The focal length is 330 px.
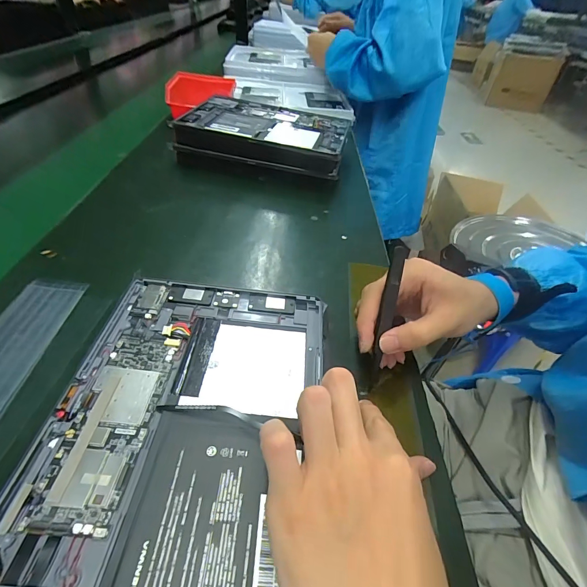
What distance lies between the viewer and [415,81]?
0.694 metres

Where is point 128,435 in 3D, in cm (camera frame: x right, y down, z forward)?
(-10.0, 8.6, 20.0)

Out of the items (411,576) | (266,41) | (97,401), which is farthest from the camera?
(266,41)

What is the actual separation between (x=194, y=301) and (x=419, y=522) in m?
0.219

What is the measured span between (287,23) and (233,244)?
1.389 metres

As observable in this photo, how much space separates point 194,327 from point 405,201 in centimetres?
92.8

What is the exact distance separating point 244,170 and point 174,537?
465 millimetres

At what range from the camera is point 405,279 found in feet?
0.846

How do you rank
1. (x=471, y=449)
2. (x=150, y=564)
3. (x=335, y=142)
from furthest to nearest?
(x=335, y=142)
(x=471, y=449)
(x=150, y=564)

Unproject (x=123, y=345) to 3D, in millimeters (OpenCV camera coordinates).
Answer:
(-127, 38, 247)

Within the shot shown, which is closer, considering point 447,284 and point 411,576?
point 411,576

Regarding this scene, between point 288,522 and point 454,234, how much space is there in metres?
0.943

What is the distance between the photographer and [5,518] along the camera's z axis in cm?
16.4

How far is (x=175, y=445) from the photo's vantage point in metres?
0.198

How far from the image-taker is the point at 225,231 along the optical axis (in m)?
0.410

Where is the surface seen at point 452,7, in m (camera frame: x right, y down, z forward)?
(0.359, -0.645, 0.745)

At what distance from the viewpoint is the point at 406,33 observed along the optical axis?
0.665m

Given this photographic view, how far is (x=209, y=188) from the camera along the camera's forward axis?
490mm

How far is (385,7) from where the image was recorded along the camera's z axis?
66.9 centimetres

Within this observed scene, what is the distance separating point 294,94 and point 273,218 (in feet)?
2.219

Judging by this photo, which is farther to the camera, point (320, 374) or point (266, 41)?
point (266, 41)

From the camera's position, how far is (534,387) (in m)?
0.357

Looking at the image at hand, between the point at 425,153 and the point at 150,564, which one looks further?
the point at 425,153
